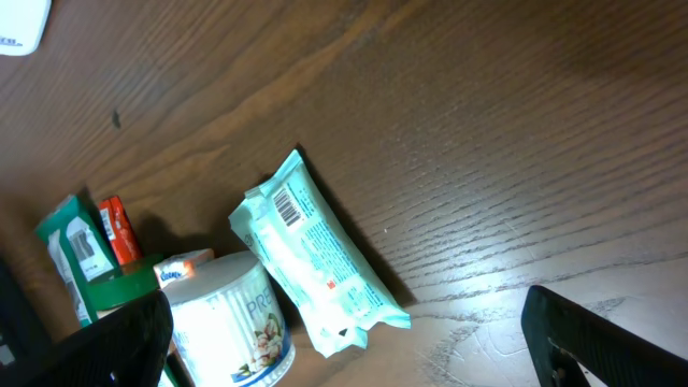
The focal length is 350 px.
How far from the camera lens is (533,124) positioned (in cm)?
17.1

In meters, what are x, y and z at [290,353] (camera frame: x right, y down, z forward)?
(-0.037, 0.120, 0.258)

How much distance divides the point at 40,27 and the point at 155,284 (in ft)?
0.86

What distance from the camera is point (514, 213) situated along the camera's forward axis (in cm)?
18.7

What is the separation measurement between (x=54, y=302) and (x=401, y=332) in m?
0.53

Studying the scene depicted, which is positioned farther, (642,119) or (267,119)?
(267,119)

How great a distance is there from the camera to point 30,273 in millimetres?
506

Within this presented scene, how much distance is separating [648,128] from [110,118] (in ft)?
1.28

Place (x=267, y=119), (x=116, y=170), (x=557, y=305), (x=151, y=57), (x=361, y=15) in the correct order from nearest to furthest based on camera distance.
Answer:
(x=557, y=305) → (x=361, y=15) → (x=267, y=119) → (x=151, y=57) → (x=116, y=170)

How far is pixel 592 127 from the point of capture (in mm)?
161

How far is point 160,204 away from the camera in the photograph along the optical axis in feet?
1.05

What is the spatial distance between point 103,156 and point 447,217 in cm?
33.1

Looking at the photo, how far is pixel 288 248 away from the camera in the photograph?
9.20 inches

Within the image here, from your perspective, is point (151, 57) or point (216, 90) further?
point (151, 57)

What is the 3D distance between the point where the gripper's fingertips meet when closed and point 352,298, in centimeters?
13.3

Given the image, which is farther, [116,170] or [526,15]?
[116,170]

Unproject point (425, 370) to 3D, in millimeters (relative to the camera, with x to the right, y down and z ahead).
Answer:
(59, 124, 240)

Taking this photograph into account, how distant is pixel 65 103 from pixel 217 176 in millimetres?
206

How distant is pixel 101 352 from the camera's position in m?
0.07

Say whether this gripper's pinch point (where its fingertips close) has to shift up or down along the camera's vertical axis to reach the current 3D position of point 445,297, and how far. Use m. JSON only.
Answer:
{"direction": "down", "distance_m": 0.031}

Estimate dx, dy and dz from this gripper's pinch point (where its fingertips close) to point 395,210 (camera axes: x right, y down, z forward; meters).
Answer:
(0.034, -0.024, 0.123)

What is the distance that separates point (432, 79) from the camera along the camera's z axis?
186 mm

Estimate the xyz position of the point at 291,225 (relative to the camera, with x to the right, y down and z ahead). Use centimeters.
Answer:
(-3.2, 2.2, 23.2)

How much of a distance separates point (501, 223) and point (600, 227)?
4.5 centimetres

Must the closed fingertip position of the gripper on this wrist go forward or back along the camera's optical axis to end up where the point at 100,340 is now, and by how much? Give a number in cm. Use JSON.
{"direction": "back", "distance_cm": 2.8}

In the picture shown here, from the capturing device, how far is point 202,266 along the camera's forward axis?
28.7cm

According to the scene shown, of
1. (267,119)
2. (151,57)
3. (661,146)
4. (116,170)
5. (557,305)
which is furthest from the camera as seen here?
(116,170)
